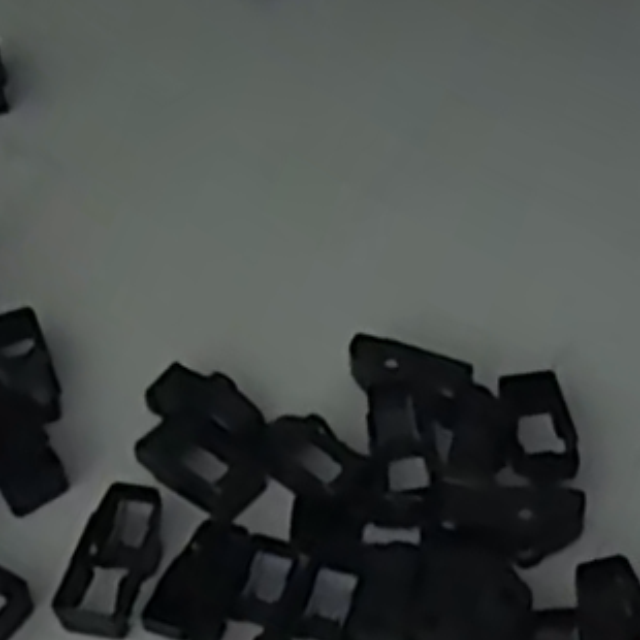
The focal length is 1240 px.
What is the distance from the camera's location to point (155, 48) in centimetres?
67.3

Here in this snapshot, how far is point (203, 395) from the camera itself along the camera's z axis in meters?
0.469

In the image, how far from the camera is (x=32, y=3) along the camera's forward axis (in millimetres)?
697

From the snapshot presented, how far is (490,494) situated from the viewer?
1.381 feet

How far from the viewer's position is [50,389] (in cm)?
48.9

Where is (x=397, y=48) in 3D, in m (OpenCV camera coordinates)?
(0.041, -0.143, 0.659)

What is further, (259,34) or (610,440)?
(259,34)

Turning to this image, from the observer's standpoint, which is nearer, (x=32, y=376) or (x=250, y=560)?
(x=250, y=560)

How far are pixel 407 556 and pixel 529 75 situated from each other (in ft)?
1.057

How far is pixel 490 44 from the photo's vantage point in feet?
2.155

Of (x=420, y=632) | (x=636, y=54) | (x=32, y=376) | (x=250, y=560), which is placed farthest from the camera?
(x=636, y=54)

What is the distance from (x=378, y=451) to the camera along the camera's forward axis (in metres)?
0.461

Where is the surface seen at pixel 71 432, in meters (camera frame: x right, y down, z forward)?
(-0.093, 0.043, 0.486)

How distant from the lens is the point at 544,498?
42.0 centimetres

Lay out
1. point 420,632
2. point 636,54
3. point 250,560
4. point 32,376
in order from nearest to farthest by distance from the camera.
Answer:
point 420,632, point 250,560, point 32,376, point 636,54

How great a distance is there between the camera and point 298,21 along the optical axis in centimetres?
68.7

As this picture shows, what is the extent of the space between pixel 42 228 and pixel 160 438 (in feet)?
0.496

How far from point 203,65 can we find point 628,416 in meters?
0.317

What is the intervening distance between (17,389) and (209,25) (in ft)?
0.923

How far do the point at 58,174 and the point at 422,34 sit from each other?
0.204 m

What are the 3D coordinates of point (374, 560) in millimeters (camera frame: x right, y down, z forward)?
(18, 78, 405)

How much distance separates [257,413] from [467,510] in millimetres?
96
